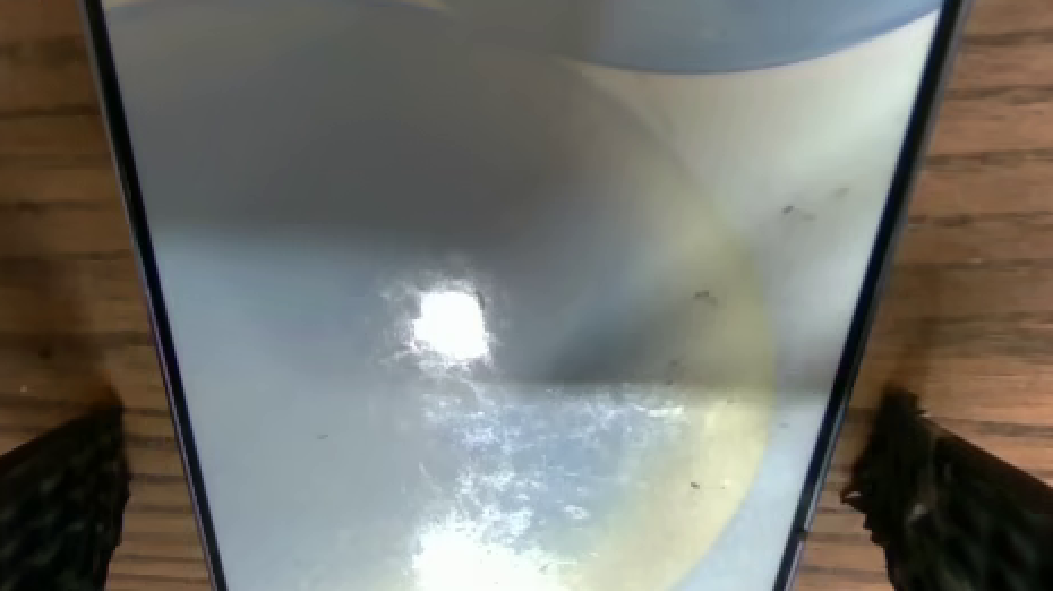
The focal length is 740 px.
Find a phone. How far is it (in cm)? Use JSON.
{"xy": [526, 37], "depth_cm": 6.7}
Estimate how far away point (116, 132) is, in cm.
7.1
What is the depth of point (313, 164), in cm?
7.3
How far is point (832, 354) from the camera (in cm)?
8.1
